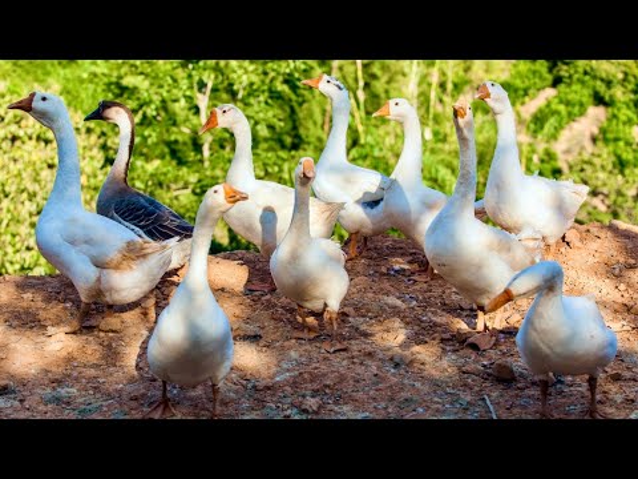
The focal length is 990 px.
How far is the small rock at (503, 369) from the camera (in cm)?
518.4
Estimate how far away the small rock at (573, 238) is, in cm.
720.7
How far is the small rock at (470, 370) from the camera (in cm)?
532.0
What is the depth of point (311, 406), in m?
4.86
